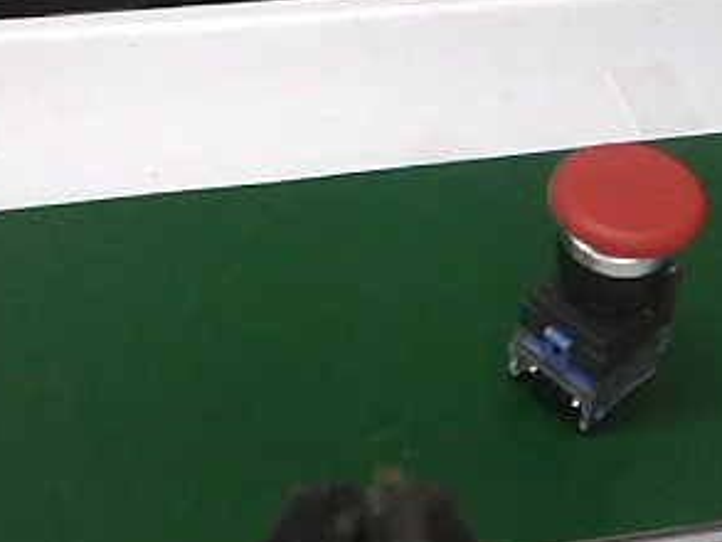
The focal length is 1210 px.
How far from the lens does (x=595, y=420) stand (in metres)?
0.33

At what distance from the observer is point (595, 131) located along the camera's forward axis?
527 mm

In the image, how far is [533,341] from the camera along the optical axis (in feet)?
1.06

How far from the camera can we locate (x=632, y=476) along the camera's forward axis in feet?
1.07

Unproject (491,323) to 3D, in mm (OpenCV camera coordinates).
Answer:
(39, 16, 362)

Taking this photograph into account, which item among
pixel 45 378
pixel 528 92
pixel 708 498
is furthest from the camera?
pixel 528 92

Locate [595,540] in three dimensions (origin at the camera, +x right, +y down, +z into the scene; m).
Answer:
(0.061, 0.070, 0.312)

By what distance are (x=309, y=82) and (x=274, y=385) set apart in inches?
9.12

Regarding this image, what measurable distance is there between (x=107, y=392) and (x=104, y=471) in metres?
0.03

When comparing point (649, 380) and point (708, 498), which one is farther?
point (649, 380)

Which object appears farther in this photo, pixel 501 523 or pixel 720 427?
pixel 720 427

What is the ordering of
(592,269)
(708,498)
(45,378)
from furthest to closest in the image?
(45,378), (708,498), (592,269)

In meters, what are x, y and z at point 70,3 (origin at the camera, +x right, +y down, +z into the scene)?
(-0.137, -0.126, 0.574)

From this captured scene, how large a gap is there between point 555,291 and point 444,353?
50mm

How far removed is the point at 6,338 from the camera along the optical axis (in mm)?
355

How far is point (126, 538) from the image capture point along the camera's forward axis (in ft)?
1.02

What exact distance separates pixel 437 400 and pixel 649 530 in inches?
2.66

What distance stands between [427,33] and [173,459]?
0.30m

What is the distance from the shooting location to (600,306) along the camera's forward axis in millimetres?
307

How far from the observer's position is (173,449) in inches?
13.02

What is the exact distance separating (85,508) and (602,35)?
360mm

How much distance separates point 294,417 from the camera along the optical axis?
0.34 metres

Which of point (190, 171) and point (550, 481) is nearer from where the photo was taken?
point (550, 481)
